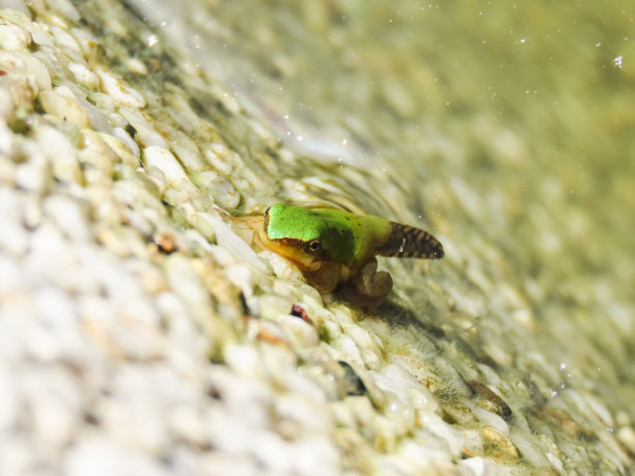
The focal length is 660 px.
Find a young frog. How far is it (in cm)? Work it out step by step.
Location: (343, 249)
Edge pixels: (256, 234), (441, 257)
Size in the image = √((441 - 256)² + (257 - 234)²) = 186 px
Real size ≈ 2.3 cm
Depth = focal length × real size / size in the image = 660 × 2.3 / 186 = 8.2 cm
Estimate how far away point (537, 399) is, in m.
0.081
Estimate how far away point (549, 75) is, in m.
0.079
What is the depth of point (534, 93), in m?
0.080
